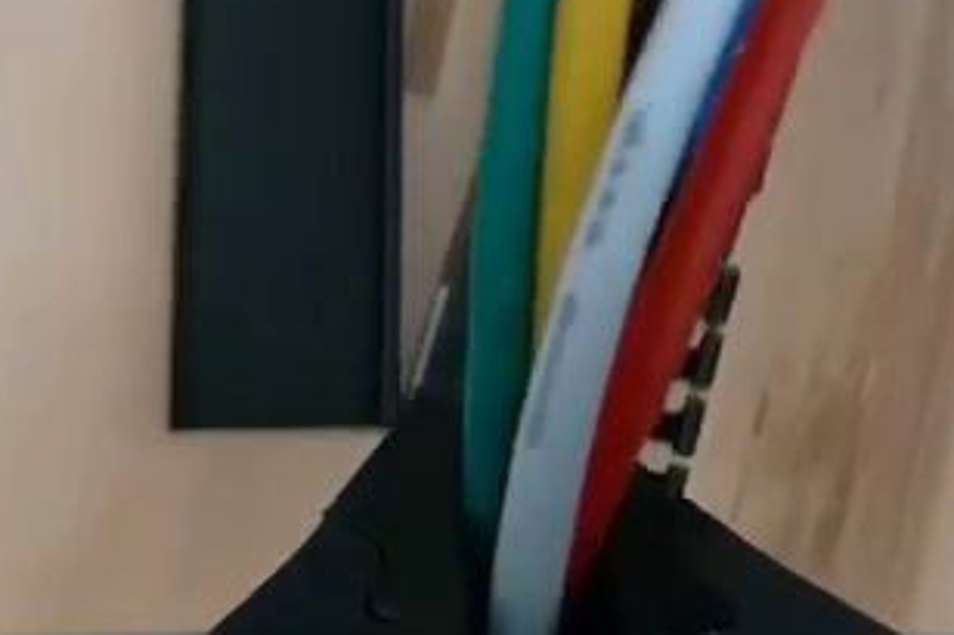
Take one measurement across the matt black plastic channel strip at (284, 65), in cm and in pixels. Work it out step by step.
True size ~ 5.1 cm
Opposite edges: (183, 65), (397, 67)
Apparent size = sqrt((397 - 183)**2 + (67 - 65)**2) = 214 px
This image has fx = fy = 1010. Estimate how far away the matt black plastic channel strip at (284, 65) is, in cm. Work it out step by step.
Distance = focal length * true size / apparent size = 1010 * 5.1 / 214 = 24.1 cm
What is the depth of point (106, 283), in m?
0.223
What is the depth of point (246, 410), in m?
0.229
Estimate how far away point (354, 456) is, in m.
0.235
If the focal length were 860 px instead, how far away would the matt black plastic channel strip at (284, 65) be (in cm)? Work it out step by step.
Distance = focal length * true size / apparent size = 860 * 5.1 / 214 = 20.5 cm
